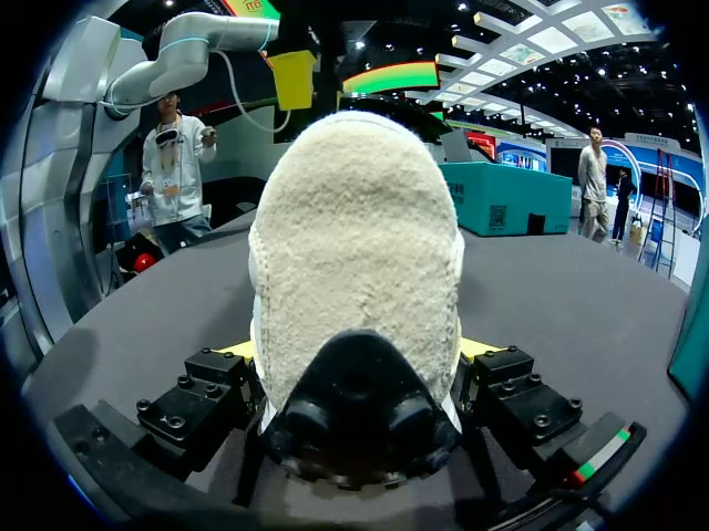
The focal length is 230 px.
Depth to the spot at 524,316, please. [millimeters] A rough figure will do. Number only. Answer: 163
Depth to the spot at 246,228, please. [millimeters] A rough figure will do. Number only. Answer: 554
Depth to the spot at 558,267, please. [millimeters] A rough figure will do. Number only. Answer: 249
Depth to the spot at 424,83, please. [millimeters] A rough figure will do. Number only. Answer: 5064
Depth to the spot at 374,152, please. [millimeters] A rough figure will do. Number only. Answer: 68
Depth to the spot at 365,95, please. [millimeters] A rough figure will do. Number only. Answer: 2201
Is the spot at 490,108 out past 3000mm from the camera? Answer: yes
